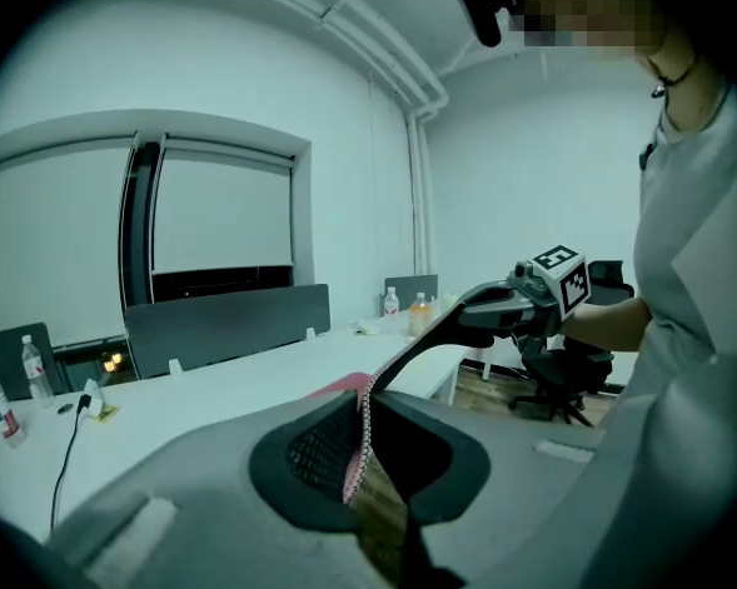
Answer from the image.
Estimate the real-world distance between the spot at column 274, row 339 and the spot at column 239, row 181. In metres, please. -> 0.791 metres
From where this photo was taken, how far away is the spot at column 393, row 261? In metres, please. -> 1.421 metres
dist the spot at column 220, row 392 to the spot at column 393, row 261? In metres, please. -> 1.293 metres
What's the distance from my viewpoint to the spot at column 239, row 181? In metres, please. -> 0.741 metres
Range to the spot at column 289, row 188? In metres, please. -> 0.952 metres
